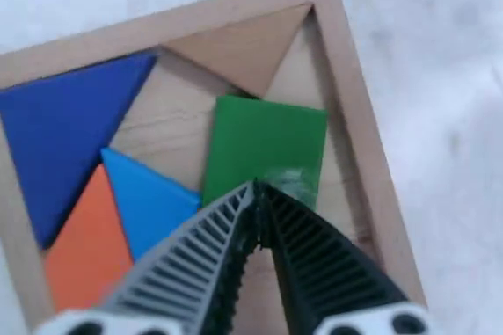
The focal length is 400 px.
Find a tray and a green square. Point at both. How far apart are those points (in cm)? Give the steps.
Tray: pixel (352, 116), depth ≈ 11.5 cm
Green square: pixel (264, 142), depth ≈ 11.4 cm
Gap across the image ≈ 2.6 cm
Depth gap = 11.5 − 11.4 = 0.1 cm
Straight-line distance = √(gap across the image² + depth gap²) = √(2.6² + 0.1²) = 2.6 cm
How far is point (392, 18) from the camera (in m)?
0.121
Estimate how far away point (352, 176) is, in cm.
11.9
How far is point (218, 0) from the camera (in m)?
0.111
